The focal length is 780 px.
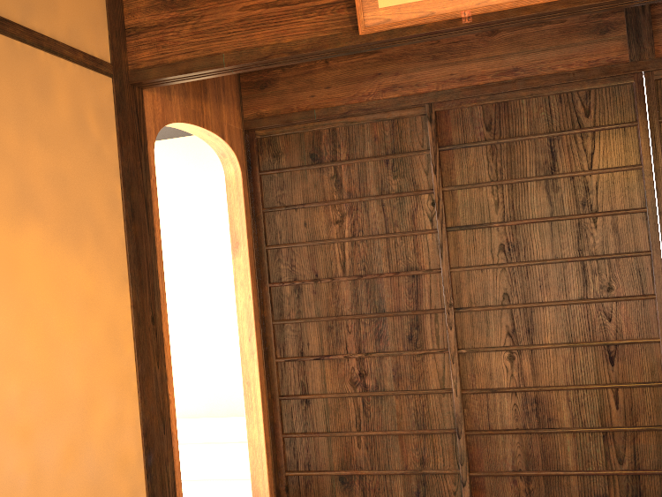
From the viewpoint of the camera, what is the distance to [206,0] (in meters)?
2.78

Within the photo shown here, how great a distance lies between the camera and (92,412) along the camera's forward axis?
2440mm

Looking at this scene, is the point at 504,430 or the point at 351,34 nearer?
the point at 351,34

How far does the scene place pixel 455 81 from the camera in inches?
146

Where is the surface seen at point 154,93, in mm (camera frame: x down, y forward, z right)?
(-610, 3052, -695)

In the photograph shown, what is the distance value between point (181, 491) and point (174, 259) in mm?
4459

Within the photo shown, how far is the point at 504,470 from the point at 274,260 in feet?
4.92

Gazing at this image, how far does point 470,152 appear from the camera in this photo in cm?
370

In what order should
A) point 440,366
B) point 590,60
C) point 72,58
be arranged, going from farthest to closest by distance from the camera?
point 440,366 > point 590,60 > point 72,58

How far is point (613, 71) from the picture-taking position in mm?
3511

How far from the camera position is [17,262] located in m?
2.15

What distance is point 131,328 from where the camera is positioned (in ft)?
8.92

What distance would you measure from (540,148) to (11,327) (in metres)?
2.47

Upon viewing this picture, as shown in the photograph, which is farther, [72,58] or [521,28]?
[521,28]

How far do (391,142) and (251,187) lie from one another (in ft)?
2.45

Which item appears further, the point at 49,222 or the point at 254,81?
the point at 254,81

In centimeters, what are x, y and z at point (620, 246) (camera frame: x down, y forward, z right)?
(-1, 353, 129)

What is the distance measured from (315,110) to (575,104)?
48.1 inches

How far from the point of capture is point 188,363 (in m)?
7.22

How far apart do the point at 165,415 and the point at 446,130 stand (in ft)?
6.09

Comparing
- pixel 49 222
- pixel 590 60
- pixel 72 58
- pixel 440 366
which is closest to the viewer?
pixel 49 222

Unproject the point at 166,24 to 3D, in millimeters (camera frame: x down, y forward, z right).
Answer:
(-812, 2817, -597)

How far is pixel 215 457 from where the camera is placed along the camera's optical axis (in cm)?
550
